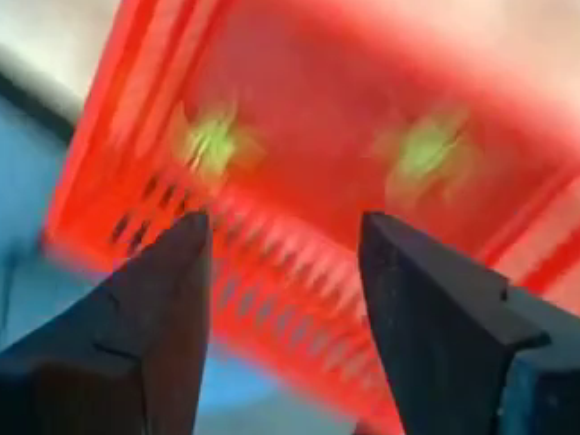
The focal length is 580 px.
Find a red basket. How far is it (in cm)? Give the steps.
Pixel: (514, 172)
Opposite edges: (283, 376), (468, 52)
Span in the image = √((468 − 283)² + (376 − 52)²) = 373 px
Actual span ≈ 12.3 cm
Depth = focal length × actual span ÷ span in the image = 580 × 12.3 ÷ 373 = 19.1 cm
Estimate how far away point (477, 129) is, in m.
0.191
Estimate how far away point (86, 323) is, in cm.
6.4
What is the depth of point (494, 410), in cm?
6.1
